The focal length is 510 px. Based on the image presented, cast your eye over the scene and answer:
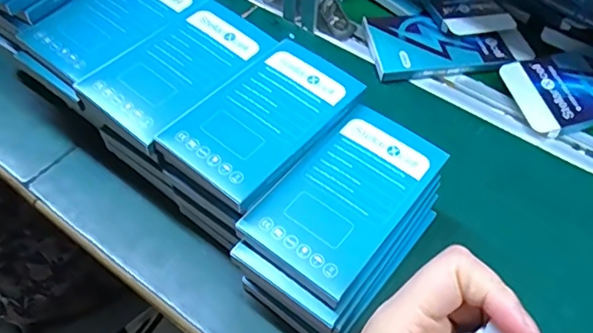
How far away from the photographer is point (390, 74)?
1.553ft

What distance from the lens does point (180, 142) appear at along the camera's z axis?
32.6cm

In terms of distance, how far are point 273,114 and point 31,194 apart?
20.2 centimetres

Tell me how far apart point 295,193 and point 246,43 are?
0.429 feet

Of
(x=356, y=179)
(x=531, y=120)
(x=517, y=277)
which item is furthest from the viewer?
(x=531, y=120)

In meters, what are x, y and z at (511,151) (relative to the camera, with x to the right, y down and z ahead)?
(0.184, -0.013, 0.440)

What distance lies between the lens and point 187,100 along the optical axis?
35.1 centimetres

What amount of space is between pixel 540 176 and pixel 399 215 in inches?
6.89

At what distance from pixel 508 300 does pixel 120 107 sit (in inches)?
10.35

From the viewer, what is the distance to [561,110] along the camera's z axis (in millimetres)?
447

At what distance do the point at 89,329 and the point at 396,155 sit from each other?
932 millimetres

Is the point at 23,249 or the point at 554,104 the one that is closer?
the point at 554,104

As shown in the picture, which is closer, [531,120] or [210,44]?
[210,44]

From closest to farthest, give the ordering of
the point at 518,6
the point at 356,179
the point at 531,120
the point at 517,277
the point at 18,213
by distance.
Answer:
the point at 356,179 < the point at 517,277 < the point at 531,120 < the point at 518,6 < the point at 18,213

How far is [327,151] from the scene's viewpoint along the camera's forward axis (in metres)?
0.35

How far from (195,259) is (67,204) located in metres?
0.12

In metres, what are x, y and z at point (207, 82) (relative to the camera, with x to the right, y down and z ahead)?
(-0.062, -0.059, 0.361)

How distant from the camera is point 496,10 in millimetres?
512

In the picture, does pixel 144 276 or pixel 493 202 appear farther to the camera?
pixel 493 202

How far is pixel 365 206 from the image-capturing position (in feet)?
1.05

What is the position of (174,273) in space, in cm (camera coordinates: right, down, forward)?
(-8.5, 7.5, 36.1)

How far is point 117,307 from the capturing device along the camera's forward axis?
1057 mm

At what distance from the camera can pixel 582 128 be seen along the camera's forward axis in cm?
44.6
